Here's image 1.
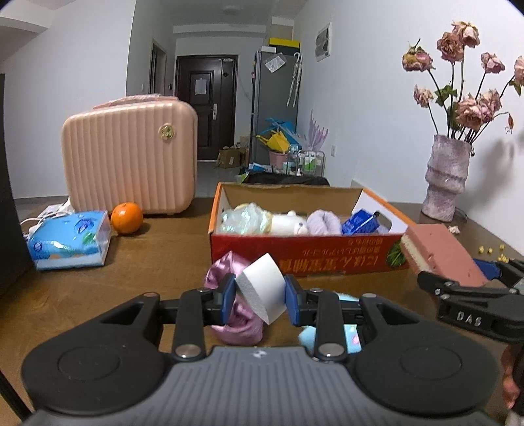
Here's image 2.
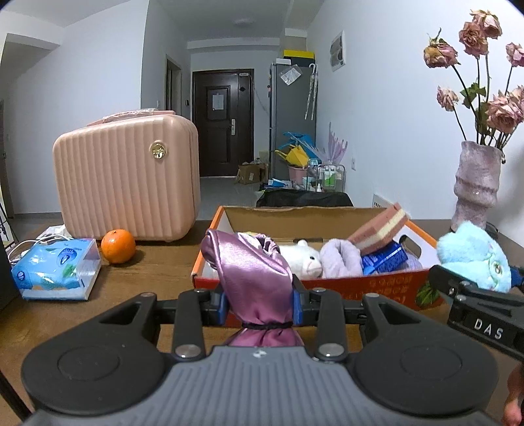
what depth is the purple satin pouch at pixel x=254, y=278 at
about 4.5 in
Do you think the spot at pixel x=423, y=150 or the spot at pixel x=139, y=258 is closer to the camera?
the spot at pixel x=139, y=258
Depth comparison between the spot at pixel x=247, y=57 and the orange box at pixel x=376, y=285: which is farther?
the spot at pixel x=247, y=57
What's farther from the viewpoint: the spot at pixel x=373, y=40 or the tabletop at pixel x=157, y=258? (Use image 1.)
the spot at pixel x=373, y=40
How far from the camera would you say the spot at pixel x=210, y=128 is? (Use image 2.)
about 172.3 in
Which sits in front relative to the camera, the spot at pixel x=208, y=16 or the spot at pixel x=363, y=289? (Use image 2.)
the spot at pixel x=363, y=289
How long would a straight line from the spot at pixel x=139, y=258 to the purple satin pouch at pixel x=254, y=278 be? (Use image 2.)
about 13.6 in
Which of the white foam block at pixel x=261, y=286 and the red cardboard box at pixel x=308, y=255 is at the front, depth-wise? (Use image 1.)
the white foam block
